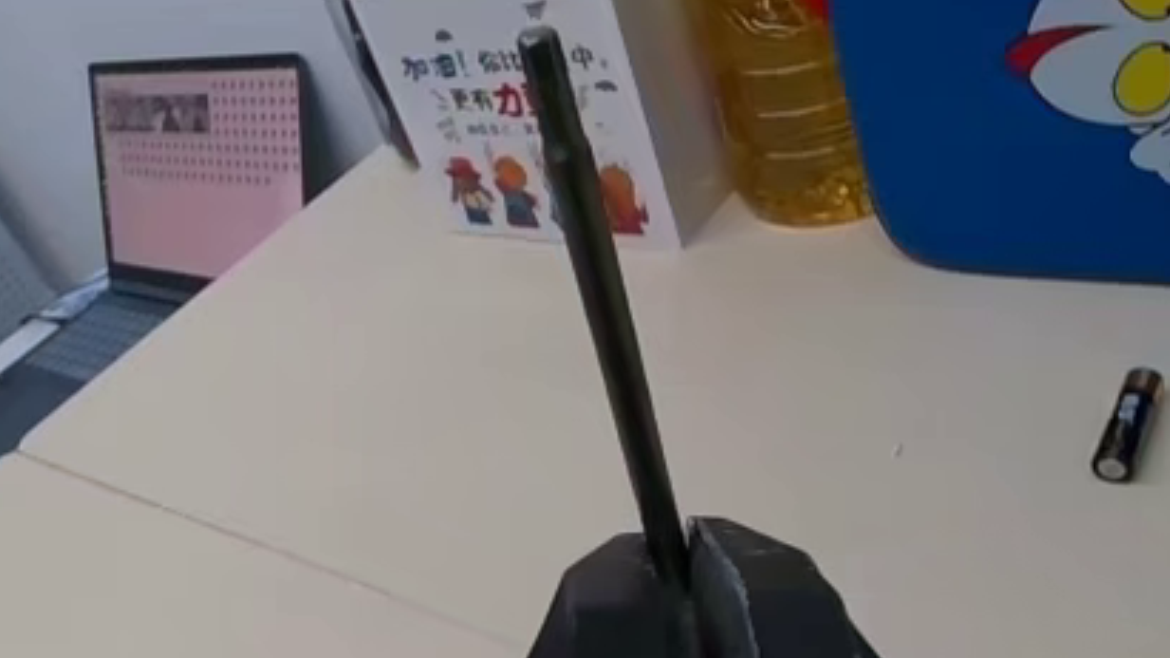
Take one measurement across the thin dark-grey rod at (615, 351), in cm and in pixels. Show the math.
Actual size ≈ 4.4 cm
Opposite edges: (535, 30), (673, 582)
Size in the image = √((673 - 535)² + (582 - 30)²) = 569 px
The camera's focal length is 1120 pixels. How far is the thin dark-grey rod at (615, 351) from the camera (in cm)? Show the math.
Depth = focal length · actual size / size in the image = 1120 · 4.4 / 569 = 8.7 cm
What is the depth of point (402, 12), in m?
0.563
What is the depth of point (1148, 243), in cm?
41.6
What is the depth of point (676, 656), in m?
0.074
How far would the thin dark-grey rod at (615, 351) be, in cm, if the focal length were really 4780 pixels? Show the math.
Depth = focal length · actual size / size in the image = 4780 · 4.4 / 569 = 37.0 cm
